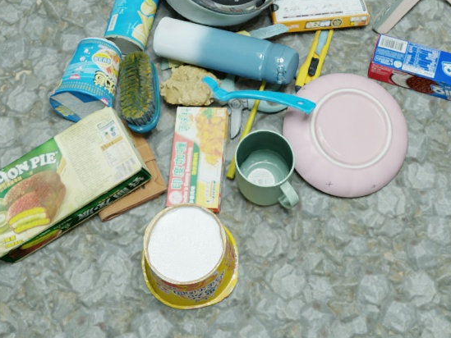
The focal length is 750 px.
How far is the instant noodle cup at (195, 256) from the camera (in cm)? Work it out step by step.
Edges: (189, 203), (189, 309)
Physical size parallel to the image plane ≈ 14.3 cm
Size in the image = 309 - 203 = 106 px
Depth = focal length * physical size / size in the image = 750 * 14.3 / 106 = 101.2 cm
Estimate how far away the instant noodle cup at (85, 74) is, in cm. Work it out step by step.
Edges: (112, 42), (70, 120)
Physical size parallel to the image plane ≈ 13.6 cm
Size in the image = sqrt((112 - 70)^2 + (120 - 42)^2) = 89 px
Depth = focal length * physical size / size in the image = 750 * 13.6 / 89 = 114.6 cm
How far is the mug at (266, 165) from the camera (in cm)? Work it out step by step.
Edges: (266, 130), (266, 205)
Physical size parallel to the image plane ≈ 10.7 cm
Size in the image = 205 - 130 = 75 px
Depth = focal length * physical size / size in the image = 750 * 10.7 / 75 = 107.0 cm
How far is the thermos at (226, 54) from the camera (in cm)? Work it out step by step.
Edges: (153, 33), (297, 67)
Physical size parallel to the image plane ≈ 22.6 cm
Size in the image = sqrt((297 - 153)^2 + (67 - 33)^2) = 148 px
Depth = focal length * physical size / size in the image = 750 * 22.6 / 148 = 114.5 cm
